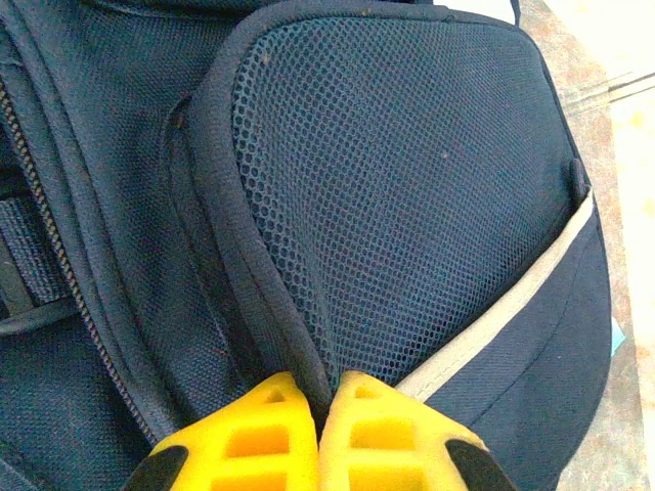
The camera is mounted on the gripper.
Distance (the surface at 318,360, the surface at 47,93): 9.0 centimeters
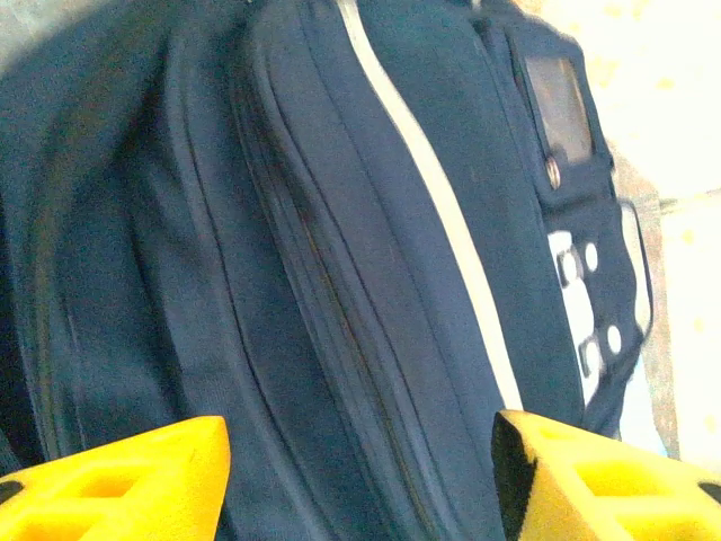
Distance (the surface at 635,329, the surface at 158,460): 37.0 centimeters
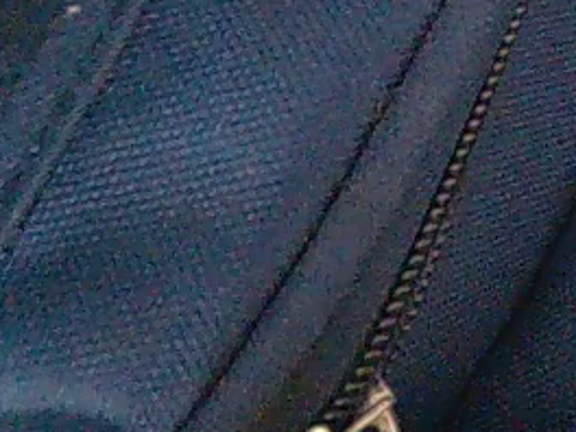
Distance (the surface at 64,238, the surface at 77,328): 0.9 centimeters
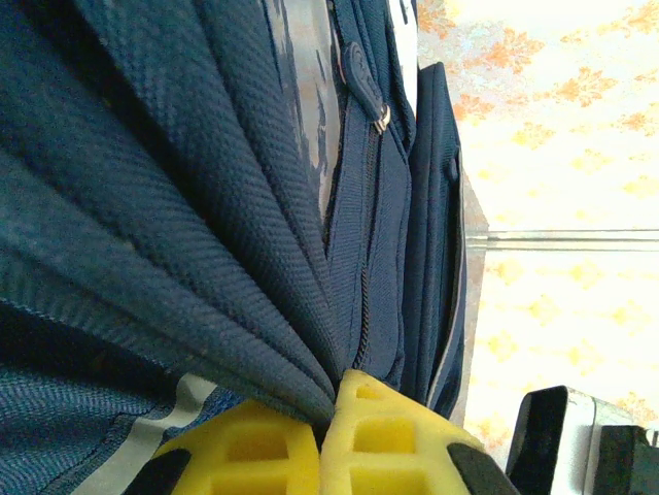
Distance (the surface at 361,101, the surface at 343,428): 13.1 centimeters
